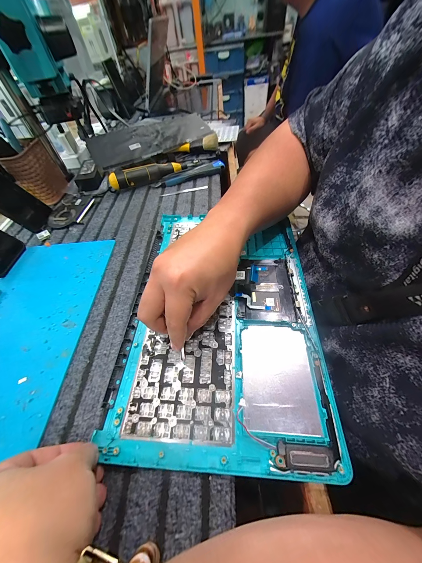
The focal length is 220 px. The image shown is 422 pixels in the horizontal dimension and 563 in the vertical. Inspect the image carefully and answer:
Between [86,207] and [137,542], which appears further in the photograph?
[86,207]

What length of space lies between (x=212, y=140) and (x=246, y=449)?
62.9 centimetres

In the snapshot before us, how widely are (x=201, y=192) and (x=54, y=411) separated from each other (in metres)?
0.433

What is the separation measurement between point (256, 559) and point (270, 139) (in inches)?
16.80

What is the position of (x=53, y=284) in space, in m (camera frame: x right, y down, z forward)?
(-0.246, 0.004, 0.340)

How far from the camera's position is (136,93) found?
3.187 ft

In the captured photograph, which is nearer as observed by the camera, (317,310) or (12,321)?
(317,310)

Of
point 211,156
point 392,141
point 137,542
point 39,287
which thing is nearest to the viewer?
point 137,542

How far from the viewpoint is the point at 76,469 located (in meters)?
0.134

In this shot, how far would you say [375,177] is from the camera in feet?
0.688

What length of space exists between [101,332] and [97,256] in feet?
0.475

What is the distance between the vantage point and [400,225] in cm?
19.6

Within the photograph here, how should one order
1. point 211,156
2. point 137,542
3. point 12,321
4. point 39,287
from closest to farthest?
point 137,542 < point 12,321 < point 39,287 < point 211,156

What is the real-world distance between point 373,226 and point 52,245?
48.6 centimetres

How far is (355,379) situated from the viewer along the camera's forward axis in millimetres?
217

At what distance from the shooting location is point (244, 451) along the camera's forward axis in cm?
19.7

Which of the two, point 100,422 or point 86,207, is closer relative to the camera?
point 100,422

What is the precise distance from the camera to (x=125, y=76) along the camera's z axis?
0.899m

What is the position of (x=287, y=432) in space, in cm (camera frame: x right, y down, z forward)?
(7.0, 14.0, 20.4)

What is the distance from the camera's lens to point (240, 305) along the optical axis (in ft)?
0.942

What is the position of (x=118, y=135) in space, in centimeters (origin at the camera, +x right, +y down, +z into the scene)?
(-23.9, -37.5, 55.9)

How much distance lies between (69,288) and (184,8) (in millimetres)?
1844

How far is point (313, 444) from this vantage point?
19.3cm
